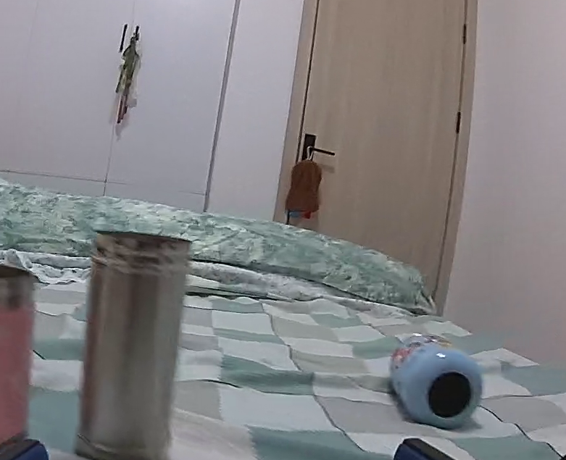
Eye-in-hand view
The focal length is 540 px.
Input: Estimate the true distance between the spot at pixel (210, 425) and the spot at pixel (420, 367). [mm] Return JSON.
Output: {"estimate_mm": 223}
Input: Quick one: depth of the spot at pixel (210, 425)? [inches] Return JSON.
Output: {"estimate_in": 15}
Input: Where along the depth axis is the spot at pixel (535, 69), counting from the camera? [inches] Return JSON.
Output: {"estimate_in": 86}
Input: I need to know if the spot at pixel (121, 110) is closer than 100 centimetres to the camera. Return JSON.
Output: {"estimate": false}
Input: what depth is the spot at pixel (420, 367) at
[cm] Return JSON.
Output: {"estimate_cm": 50}
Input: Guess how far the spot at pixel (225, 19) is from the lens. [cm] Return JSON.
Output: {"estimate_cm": 229}
